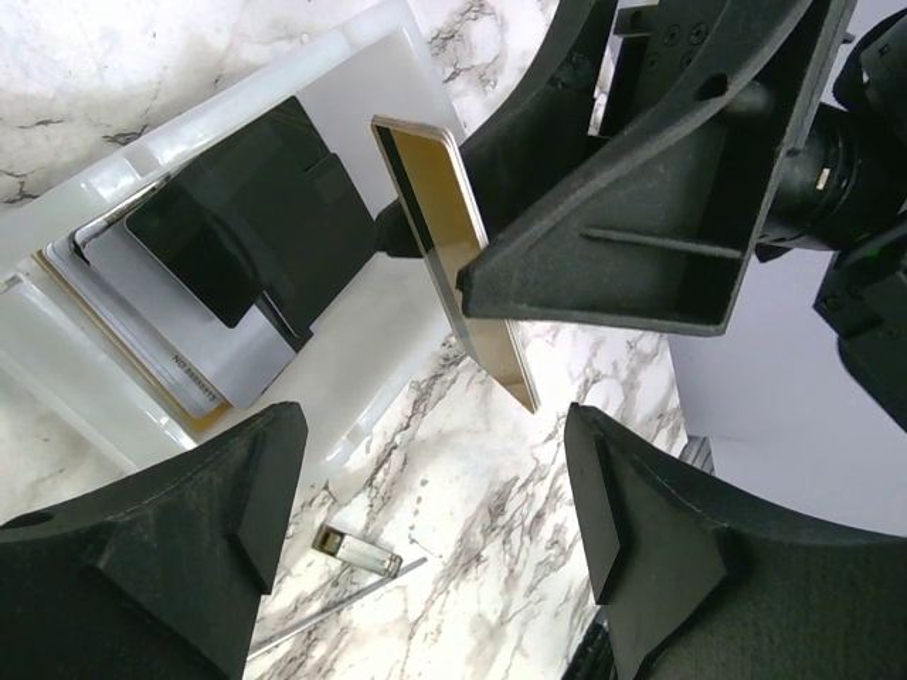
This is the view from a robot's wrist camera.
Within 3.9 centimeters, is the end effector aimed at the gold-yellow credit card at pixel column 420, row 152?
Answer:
Nope
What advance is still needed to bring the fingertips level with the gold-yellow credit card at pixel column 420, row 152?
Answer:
4.3 centimeters
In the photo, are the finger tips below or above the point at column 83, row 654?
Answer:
Above
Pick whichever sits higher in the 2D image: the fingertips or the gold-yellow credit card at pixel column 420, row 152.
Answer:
The gold-yellow credit card at pixel column 420, row 152
